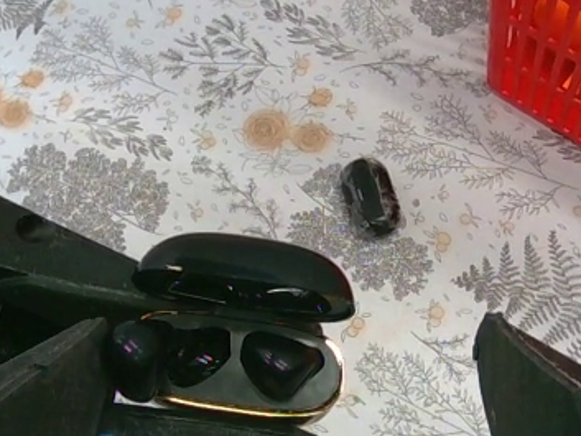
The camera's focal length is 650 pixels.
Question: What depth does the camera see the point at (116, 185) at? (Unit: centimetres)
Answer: about 56.7 centimetres

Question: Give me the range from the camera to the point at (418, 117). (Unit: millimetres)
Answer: about 552 millimetres

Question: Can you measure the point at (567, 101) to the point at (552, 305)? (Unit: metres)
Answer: about 0.152 metres

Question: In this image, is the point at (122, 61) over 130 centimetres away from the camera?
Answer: no

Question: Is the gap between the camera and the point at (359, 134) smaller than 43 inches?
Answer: yes

